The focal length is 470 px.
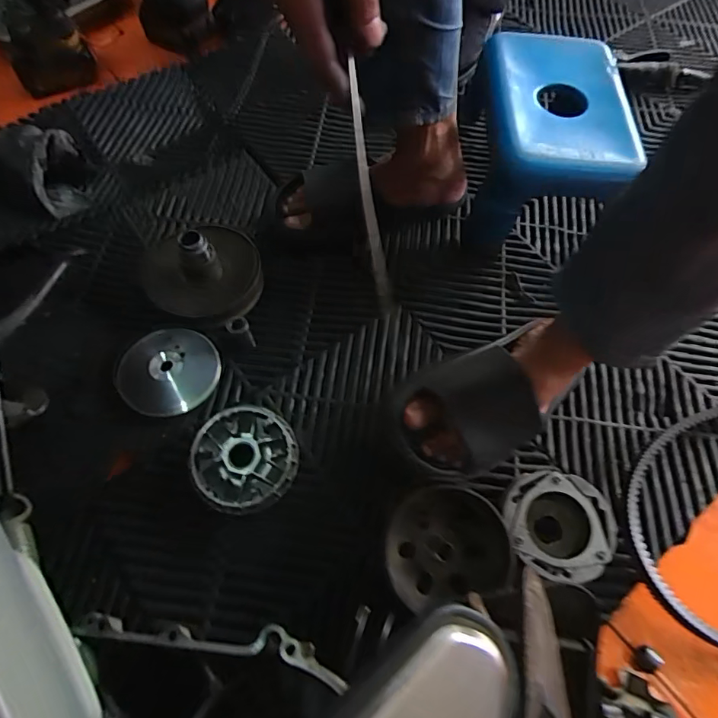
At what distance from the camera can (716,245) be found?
12.23 inches

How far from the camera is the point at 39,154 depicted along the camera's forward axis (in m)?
0.64

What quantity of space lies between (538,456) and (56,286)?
1.849 feet

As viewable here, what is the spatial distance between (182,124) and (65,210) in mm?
230

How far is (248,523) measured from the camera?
47.8 centimetres

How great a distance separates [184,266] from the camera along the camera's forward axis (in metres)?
0.58

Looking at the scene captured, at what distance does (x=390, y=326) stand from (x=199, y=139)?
0.43 m

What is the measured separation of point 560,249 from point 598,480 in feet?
1.02

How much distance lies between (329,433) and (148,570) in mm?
218

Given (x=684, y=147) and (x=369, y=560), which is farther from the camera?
(x=369, y=560)

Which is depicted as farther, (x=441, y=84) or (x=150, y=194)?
(x=150, y=194)

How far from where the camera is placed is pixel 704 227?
12.34 inches

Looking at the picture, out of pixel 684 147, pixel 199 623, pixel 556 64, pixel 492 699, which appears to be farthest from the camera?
pixel 556 64

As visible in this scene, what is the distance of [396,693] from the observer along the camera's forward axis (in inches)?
6.50

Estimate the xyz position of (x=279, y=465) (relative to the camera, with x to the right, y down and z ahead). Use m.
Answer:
(-0.082, 0.110, 0.489)

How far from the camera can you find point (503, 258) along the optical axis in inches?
24.77

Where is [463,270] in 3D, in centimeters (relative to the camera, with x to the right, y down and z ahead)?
(13.9, -11.7, 63.0)

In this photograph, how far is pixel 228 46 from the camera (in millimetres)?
810

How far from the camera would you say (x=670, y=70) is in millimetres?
786

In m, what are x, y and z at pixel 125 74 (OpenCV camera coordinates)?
(-0.387, -0.470, 0.792)

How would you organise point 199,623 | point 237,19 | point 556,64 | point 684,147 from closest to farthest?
1. point 684,147
2. point 199,623
3. point 556,64
4. point 237,19

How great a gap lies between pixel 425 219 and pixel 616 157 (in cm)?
23.5

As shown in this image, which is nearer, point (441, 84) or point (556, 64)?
point (441, 84)
